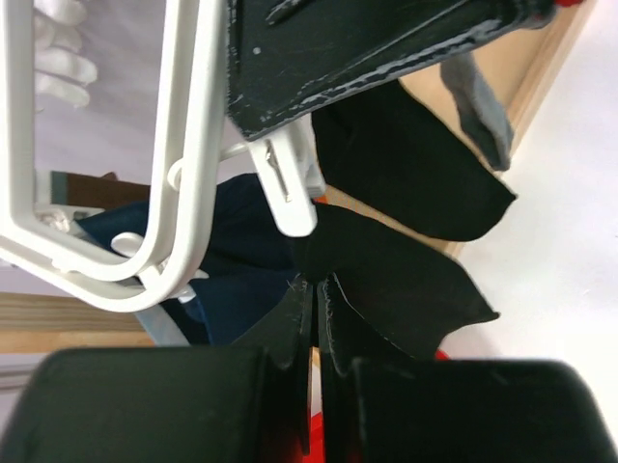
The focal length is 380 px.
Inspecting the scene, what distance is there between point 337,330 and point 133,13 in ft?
1.504

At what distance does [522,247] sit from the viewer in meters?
0.409

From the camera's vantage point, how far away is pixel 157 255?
132 millimetres

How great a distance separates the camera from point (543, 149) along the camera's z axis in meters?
0.417

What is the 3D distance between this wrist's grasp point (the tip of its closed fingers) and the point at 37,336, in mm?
209

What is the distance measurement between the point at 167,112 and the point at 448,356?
0.364ft

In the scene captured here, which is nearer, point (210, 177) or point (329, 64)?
point (329, 64)

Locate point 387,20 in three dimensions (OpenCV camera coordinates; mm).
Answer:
(16, -46, 82)

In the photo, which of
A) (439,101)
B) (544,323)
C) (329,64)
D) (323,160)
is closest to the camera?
(329,64)

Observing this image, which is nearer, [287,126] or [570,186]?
[287,126]

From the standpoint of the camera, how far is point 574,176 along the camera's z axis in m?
0.395

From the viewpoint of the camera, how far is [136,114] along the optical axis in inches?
18.59

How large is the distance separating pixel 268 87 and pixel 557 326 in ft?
1.310

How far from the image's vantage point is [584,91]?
16.00 inches

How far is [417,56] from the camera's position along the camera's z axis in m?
0.079

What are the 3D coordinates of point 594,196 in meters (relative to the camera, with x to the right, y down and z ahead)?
(0.287, -0.037, 0.382)

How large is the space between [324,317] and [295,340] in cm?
1.7

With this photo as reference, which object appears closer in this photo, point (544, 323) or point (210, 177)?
point (210, 177)

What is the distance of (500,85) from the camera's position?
42.9 centimetres

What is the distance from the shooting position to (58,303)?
27.2 cm

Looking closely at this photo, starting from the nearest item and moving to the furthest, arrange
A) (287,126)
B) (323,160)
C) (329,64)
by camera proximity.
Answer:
(329,64)
(287,126)
(323,160)

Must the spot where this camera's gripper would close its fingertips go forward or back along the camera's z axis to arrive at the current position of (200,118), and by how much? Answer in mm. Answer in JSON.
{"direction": "back", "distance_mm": 37}

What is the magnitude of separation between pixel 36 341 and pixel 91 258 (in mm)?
142

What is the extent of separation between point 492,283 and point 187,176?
1.281 ft

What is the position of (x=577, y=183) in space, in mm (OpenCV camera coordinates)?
(277, -51, 392)

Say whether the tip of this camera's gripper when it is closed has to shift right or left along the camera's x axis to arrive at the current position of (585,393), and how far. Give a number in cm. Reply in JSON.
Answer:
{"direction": "right", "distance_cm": 2.2}

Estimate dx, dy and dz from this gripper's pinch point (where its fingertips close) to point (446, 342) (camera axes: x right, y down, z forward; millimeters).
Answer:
(151, 108, 281)
